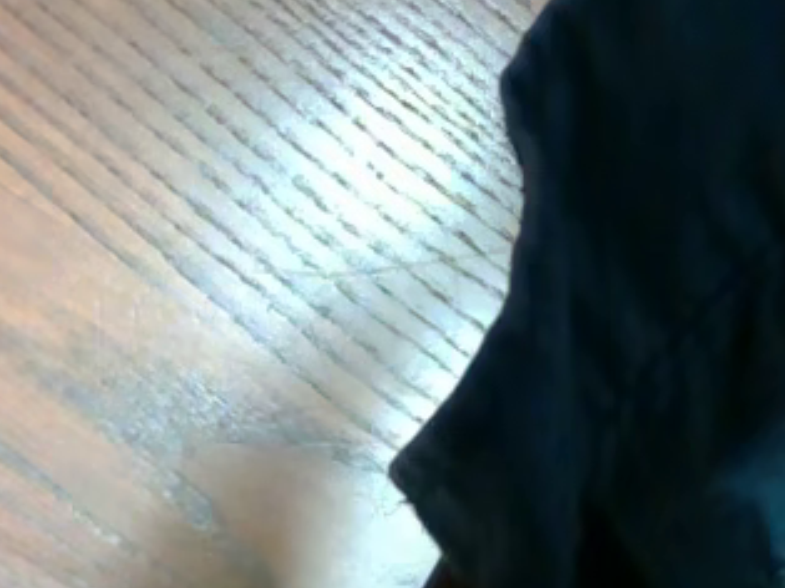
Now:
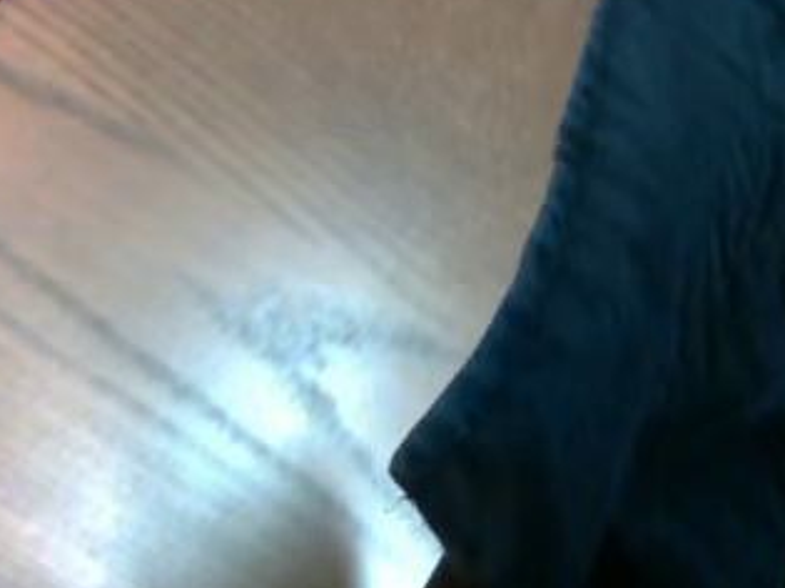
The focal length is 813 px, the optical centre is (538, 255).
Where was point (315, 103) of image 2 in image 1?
[122, 45]
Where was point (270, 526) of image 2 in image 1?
out of view
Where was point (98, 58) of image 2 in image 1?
out of view
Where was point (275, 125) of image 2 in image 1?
[60, 80]
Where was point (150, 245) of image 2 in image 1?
out of view
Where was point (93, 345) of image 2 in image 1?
out of view
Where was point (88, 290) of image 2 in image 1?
out of view
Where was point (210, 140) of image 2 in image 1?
out of view
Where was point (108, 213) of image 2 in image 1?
out of view
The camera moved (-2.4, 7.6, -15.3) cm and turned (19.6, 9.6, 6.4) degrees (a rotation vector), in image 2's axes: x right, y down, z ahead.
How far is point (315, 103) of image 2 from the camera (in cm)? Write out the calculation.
Match in image 1: (122, 45)
Lens distortion: small
Corrected for the turn = (122, 45) rotated by (-19.6, -9.6, -6.4) degrees = (-65, 380)
Shift in x = -65 − 315 = -380 px
Pixels from centre = -65 − 538 = -603 px
Depth = (focal length × move right − pixels from centre × move ahead) ÷ shift = (813 × (-2.4) − (-603) × (-15.3)) ÷ (-380) = (-1951.2 − 9225.9) ÷ (-380) = -11177.1 ÷ (-380) = 29.4 cm
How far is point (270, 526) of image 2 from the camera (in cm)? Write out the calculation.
Match in image 1: out of view, so can't triangulate
Depth by eye ≈ 30.6 cm
